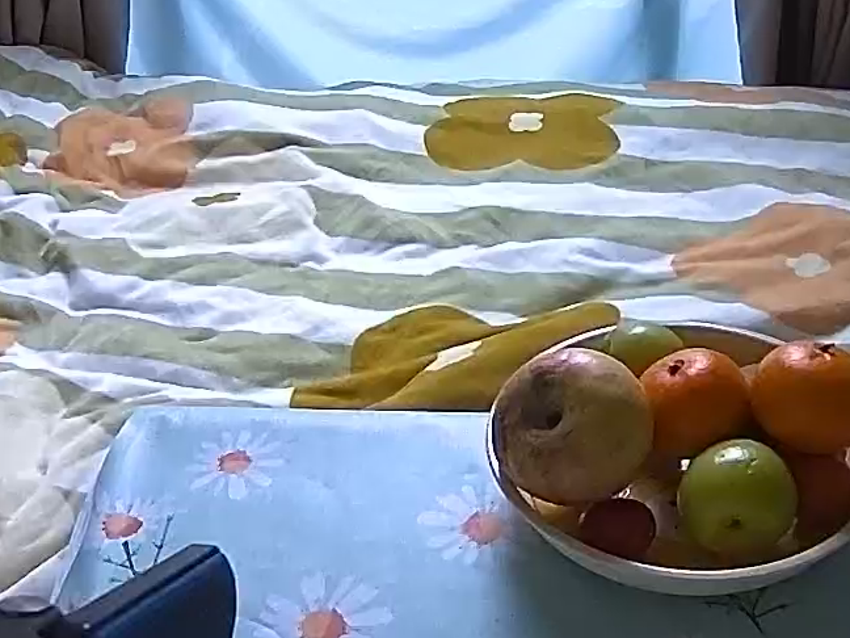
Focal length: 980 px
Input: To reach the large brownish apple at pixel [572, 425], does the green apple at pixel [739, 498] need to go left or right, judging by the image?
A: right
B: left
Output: B
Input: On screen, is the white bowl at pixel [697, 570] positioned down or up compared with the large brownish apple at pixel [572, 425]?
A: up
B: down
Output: B
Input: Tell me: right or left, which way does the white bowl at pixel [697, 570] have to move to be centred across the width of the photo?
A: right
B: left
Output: B
